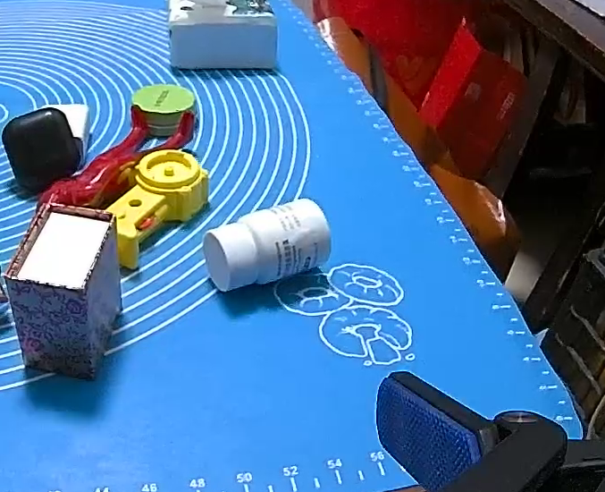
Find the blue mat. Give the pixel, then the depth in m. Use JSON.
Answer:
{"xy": [226, 402], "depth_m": 0.298}

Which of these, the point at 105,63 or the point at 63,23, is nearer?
the point at 105,63

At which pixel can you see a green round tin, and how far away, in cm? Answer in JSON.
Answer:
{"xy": [165, 108], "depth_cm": 46.1}

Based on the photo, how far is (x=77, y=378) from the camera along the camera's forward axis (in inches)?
11.62

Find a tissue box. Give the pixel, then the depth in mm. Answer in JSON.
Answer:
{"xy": [223, 17], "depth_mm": 533}

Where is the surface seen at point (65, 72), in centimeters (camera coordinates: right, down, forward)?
(-20.0, -15.1, 53.6)

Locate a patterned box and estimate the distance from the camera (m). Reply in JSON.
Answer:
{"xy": [65, 294], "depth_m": 0.264}

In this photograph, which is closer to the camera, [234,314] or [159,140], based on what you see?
[234,314]

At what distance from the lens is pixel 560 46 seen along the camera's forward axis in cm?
80.9

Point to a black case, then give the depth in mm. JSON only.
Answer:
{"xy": [43, 147], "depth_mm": 389}

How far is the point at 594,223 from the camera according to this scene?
0.874m

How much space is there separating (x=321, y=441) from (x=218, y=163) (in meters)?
0.225

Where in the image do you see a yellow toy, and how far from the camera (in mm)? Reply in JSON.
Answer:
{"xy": [163, 196], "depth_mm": 382}

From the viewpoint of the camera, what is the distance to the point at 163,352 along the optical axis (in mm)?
316

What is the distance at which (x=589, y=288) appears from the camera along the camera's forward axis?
72.1cm

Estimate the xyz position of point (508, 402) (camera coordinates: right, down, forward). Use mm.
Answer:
(106, 77, 319)

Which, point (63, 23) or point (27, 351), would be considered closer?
point (27, 351)

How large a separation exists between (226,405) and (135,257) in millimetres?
105

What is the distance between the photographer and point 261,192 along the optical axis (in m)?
0.427

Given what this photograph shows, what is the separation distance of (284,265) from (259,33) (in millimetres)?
275

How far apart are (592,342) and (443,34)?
2.316ft

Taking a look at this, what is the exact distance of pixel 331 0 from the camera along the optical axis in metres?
1.266

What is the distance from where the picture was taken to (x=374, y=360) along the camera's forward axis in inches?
13.05
